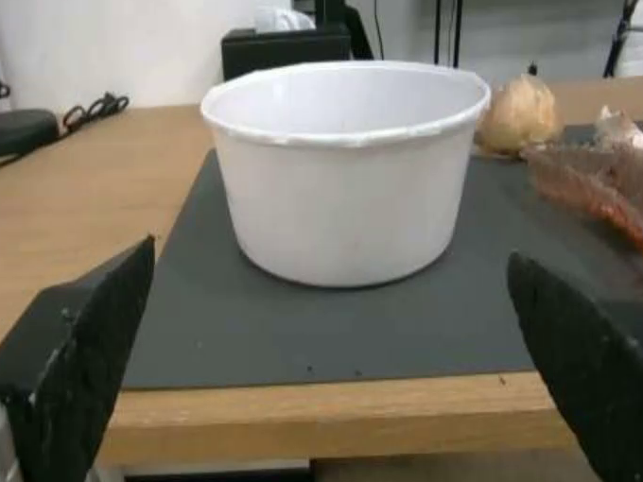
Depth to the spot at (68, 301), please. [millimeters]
The spot at (68, 301) sits about 90 millimeters away.

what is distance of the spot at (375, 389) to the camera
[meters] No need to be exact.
It's 0.26 meters away.

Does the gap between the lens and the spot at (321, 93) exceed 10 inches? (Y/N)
Y

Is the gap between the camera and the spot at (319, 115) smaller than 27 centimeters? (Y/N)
N

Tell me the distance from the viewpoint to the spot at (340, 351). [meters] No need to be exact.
Its depth is about 0.29 meters.

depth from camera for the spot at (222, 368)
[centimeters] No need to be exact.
The spot at (222, 368) sits about 28 centimeters away.

